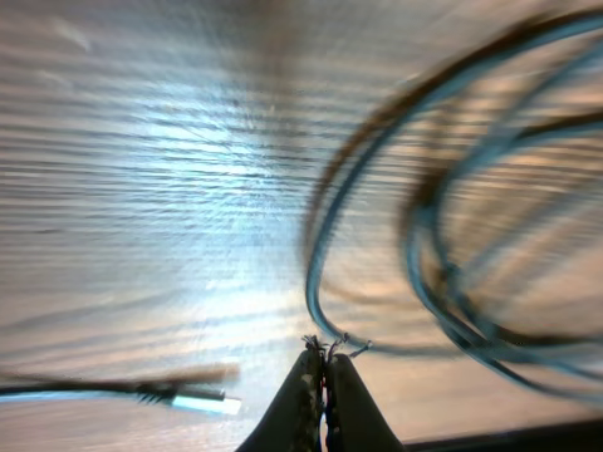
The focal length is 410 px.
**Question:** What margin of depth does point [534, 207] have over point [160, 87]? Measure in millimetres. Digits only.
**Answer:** 41

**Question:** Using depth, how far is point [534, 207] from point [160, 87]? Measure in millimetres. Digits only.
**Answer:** 117

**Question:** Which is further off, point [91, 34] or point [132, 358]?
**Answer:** point [132, 358]

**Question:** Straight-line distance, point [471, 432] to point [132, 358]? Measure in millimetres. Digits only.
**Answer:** 267

